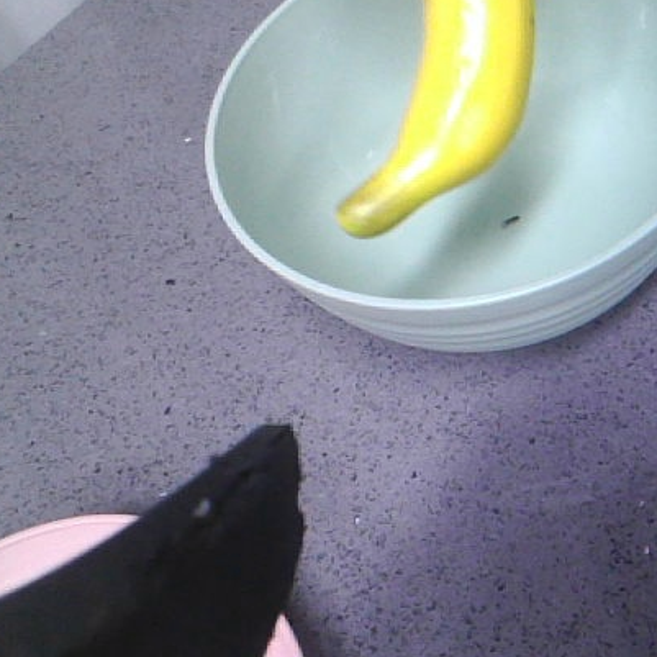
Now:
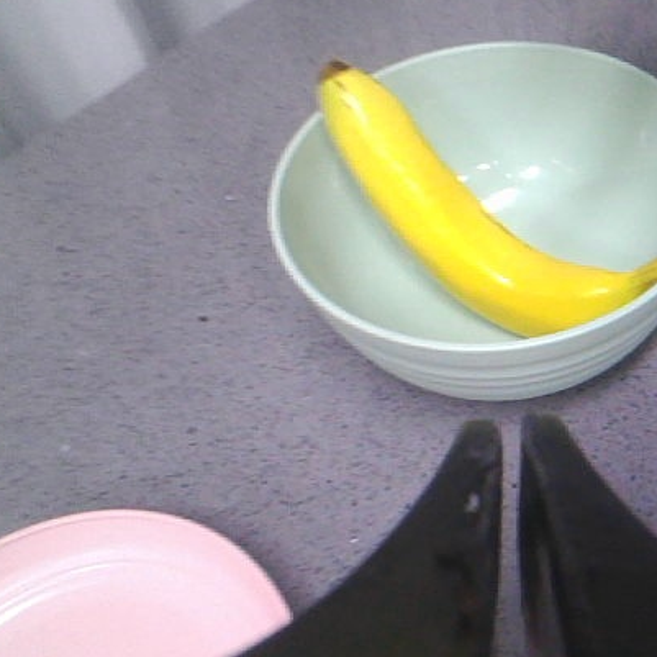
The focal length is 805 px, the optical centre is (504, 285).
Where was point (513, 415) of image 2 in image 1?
[525, 359]
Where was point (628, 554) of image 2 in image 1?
on the gripper
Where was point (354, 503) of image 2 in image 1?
[354, 477]
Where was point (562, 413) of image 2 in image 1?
[579, 352]
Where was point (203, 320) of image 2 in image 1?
[171, 283]
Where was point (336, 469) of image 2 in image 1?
[331, 439]
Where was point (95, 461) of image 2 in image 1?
[68, 453]
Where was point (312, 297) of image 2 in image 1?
[262, 257]
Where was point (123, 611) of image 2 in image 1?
hidden
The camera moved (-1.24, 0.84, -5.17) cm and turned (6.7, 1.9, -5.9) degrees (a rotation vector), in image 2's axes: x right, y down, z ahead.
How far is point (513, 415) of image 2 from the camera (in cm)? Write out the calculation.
Same point in image 1: (525, 359)
Lens distortion: small
Corrected for the turn = (525, 359) rotated by (-6.7, -1.9, 5.9) degrees = (486, 456)
Disparity in y = 456 - 415 = 41 px
Pixels from centre = 456 - 285 = 171 px
Depth = (focal length * move down - pixels from centre * move ahead) / disparity = (805 * 0.84 - 171 * (-5.17)) / 41 = (676.2 - (-884.07)) / 41 = 1560.27 / 41 = 38.1 cm
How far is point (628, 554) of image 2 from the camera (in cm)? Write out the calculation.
Same point in image 1: it moves with the camera, so can't triangulate
Depth by eye ≈ 7.5 cm
